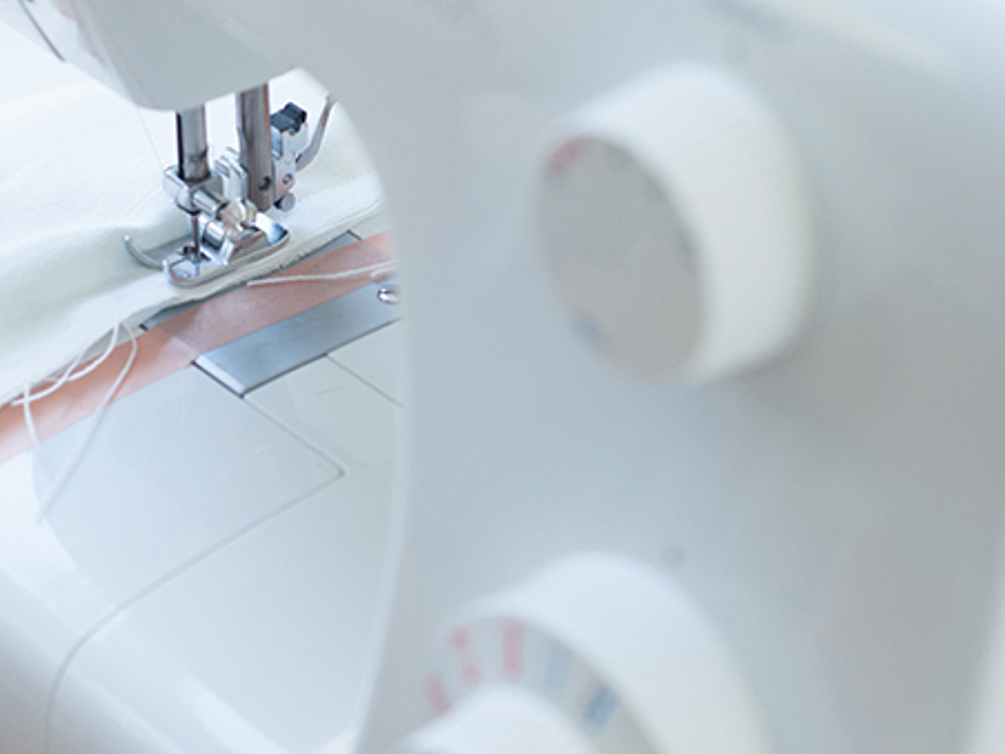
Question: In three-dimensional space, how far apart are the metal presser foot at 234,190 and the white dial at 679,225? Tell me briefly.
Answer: Approximately 7.0in.

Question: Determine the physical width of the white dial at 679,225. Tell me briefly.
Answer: I'd estimate 1.3in.

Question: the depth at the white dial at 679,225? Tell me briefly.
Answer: Estimated at 10.7in.

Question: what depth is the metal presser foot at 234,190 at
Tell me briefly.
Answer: Roughly 17.4in.

